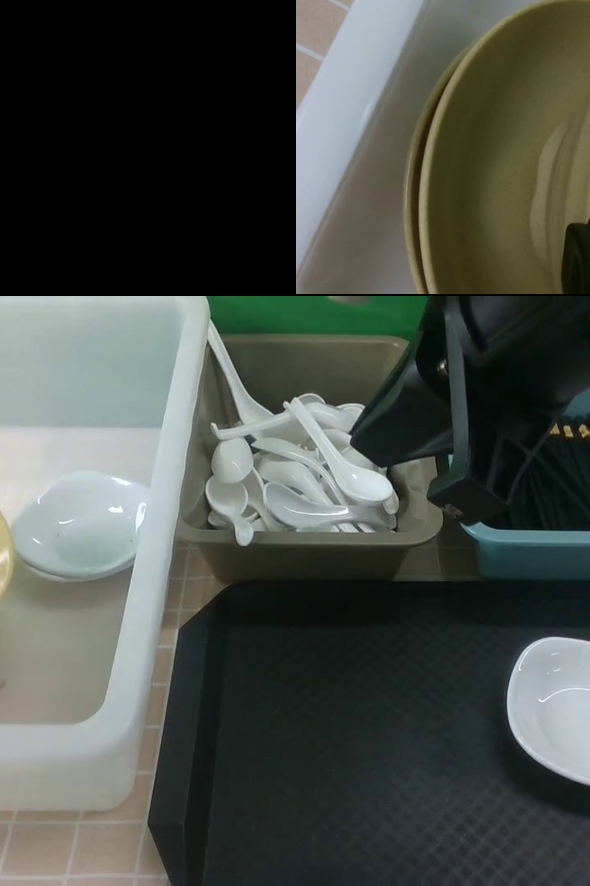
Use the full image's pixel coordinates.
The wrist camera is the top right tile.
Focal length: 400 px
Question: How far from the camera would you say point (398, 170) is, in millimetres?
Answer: about 276 millimetres

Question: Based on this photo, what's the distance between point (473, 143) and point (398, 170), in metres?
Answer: about 0.075 metres

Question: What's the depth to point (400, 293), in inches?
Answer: about 10.3 inches

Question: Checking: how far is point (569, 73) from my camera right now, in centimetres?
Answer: about 23.3 centimetres

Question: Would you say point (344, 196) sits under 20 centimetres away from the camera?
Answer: no

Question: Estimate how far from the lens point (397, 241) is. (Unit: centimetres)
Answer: about 26.8 centimetres

